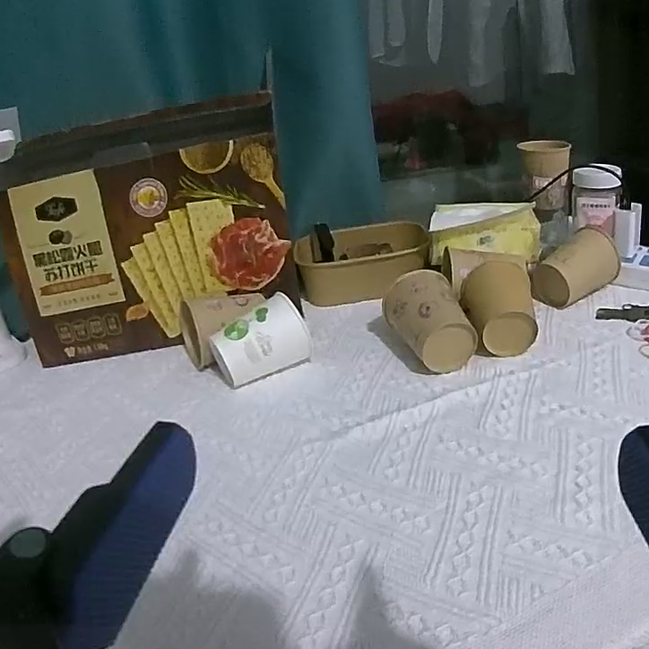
The true length of the brown paper cup at (422,307), not its pixel size, is 10.3 centimetres.
Along the camera's viewing axis, the brown paper cup at (422,307) is 50.1 centimetres out.
A grasp on the brown paper cup at (422,307) requires a jaw opening of about 5.9 centimetres.
